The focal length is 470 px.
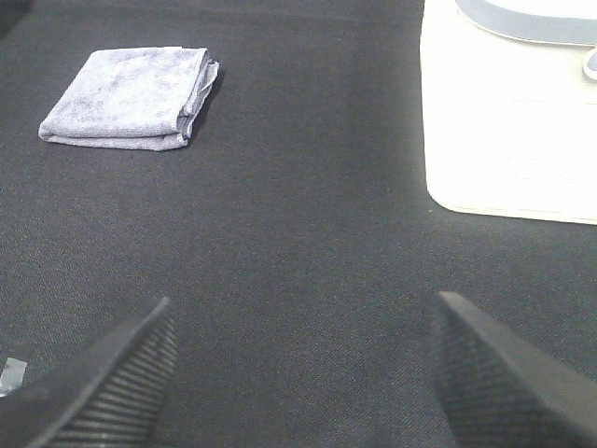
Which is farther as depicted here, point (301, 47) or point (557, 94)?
point (301, 47)

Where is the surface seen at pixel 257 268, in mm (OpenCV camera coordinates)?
(-37, 55, 421)

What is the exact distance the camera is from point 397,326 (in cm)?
38.3

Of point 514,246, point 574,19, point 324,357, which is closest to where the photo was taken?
point 574,19

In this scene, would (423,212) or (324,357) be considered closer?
(324,357)

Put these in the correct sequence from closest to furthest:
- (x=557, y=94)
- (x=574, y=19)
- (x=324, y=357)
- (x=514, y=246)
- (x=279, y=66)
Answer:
(x=574, y=19) → (x=557, y=94) → (x=324, y=357) → (x=514, y=246) → (x=279, y=66)

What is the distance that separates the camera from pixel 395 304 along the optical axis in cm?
39.5

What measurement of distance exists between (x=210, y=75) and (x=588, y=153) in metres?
0.421

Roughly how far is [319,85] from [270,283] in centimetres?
28.8

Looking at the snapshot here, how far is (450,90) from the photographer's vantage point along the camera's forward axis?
14.50 inches

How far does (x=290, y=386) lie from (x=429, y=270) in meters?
0.158

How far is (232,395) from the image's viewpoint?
0.352 m

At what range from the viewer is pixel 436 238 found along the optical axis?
436 millimetres

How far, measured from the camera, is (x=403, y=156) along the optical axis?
504mm

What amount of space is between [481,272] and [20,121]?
536 millimetres

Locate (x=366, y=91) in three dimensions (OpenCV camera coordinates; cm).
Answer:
(8.3, -14.4, 57.8)

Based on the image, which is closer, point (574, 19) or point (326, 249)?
point (574, 19)

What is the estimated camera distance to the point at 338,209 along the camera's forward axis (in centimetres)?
46.1

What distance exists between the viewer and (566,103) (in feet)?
1.069

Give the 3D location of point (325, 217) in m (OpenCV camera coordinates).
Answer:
(0.026, 0.010, 0.455)

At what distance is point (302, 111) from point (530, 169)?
26.5cm

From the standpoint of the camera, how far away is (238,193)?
47.8 centimetres

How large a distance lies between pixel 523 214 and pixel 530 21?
0.204 metres
